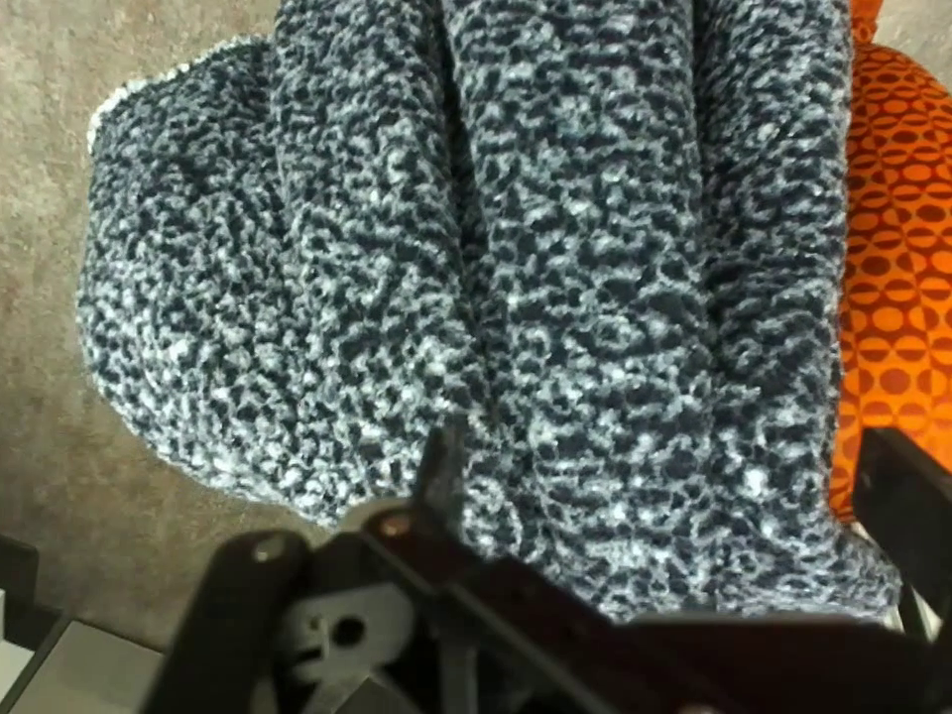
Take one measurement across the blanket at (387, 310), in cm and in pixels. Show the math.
Physical span ≈ 37.7 cm
Opposite edges: (77, 310), (837, 310)
Apparent span = 837 − 77 = 760 px
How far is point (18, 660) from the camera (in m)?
2.421
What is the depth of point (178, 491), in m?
2.025
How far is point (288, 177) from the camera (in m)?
0.346
